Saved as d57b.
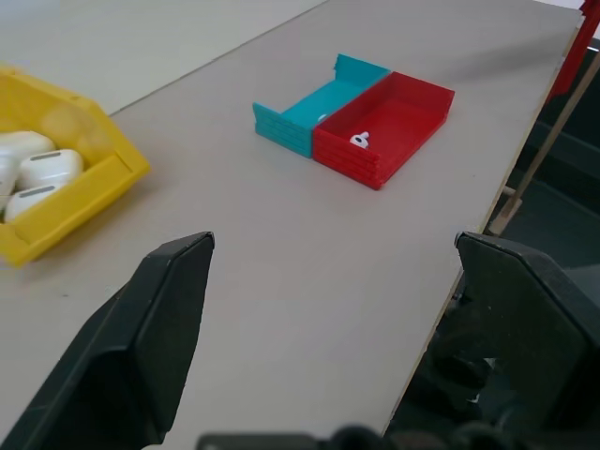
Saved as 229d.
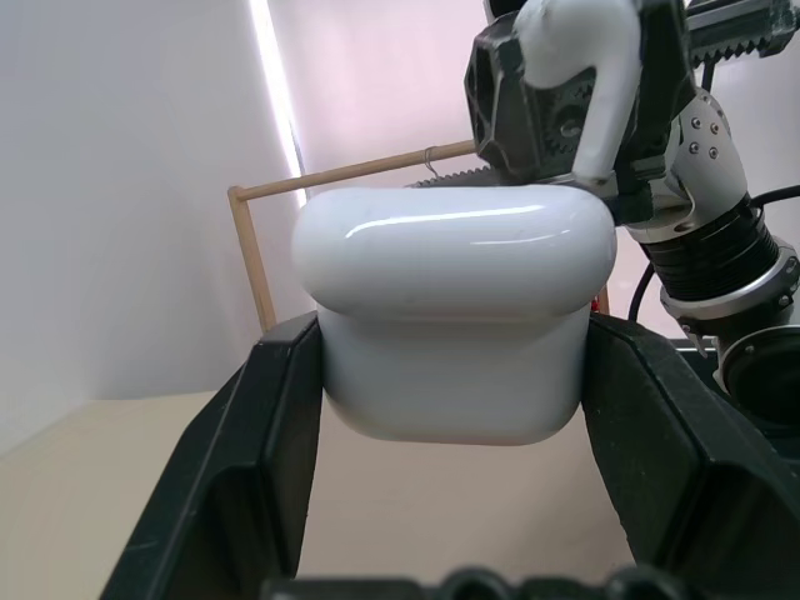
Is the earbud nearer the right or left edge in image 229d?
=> right
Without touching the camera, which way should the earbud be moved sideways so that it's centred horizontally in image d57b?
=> right
